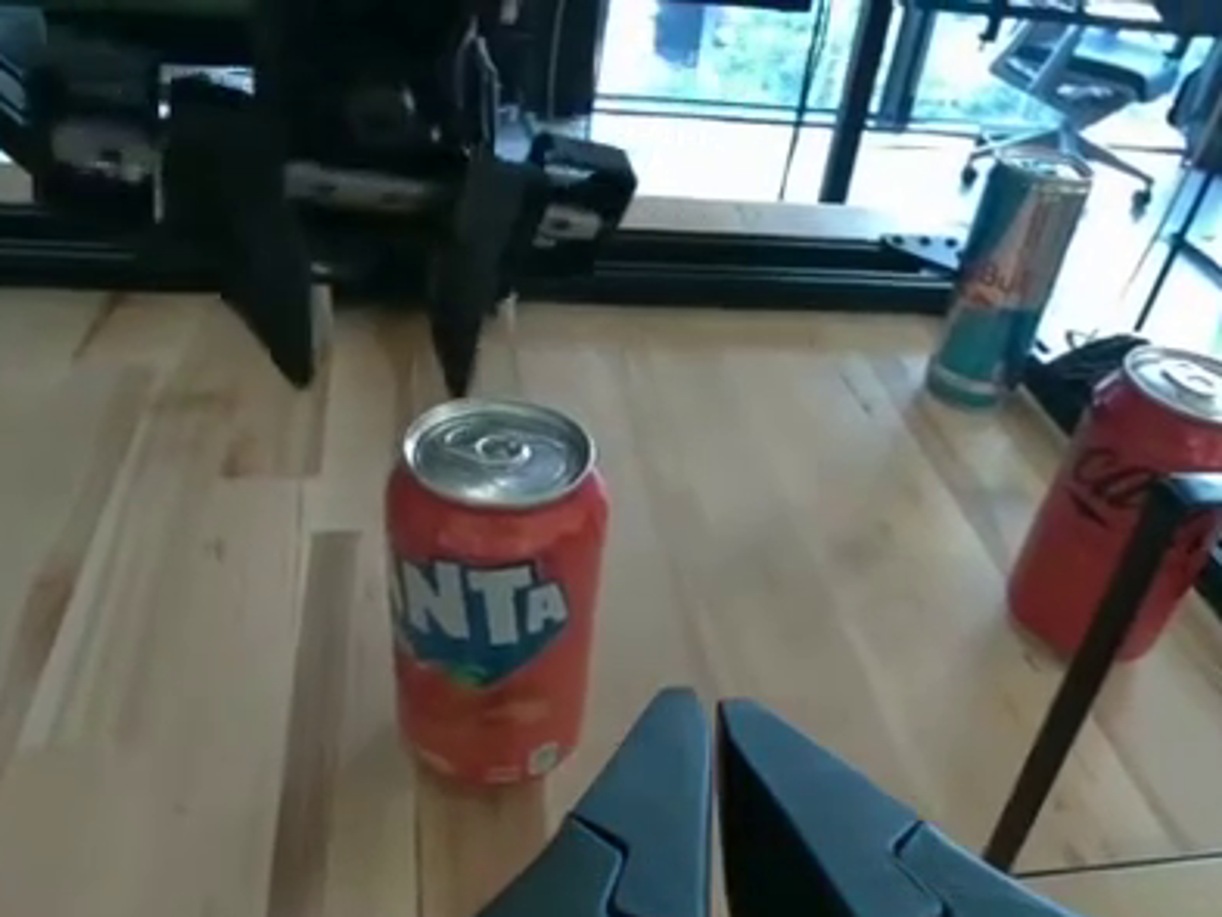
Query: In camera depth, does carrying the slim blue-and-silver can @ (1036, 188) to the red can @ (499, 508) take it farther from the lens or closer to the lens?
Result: Closer
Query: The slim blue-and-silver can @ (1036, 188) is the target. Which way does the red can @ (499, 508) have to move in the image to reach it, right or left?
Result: Right
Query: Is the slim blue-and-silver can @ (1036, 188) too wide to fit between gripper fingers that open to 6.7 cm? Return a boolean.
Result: False
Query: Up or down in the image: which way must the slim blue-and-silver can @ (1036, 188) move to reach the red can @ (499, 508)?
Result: Down
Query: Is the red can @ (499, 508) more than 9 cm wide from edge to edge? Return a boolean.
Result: False
